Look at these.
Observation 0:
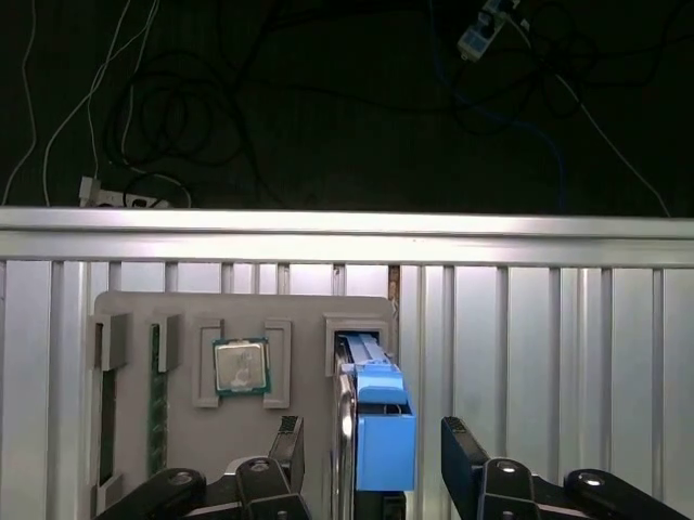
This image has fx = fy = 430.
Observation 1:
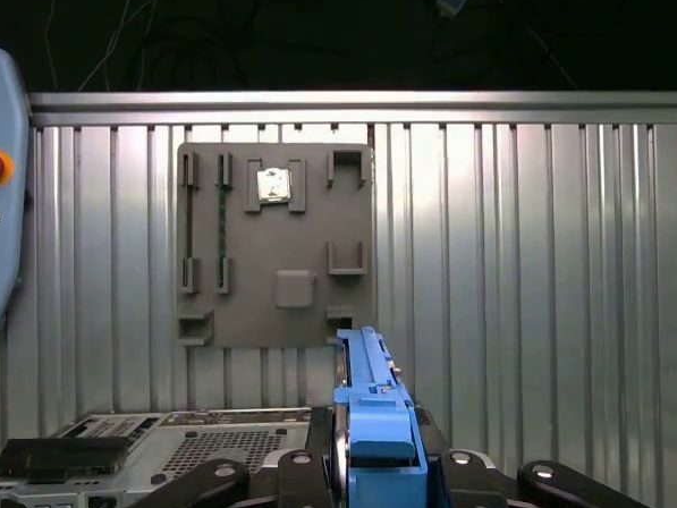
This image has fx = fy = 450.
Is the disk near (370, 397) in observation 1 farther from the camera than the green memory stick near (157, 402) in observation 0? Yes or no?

no

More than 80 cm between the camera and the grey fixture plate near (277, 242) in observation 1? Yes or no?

no

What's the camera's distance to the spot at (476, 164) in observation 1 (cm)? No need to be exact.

50 cm

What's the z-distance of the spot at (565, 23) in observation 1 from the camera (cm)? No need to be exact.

135 cm

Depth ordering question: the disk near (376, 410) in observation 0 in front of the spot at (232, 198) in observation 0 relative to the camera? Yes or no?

yes

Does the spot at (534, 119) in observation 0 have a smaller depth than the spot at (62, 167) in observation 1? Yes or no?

no

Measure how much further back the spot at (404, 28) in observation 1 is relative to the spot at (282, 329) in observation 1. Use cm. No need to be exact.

85 cm

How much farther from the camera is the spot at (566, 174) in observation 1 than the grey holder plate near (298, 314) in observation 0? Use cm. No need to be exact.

20 cm

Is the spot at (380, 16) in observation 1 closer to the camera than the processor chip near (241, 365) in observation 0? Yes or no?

no

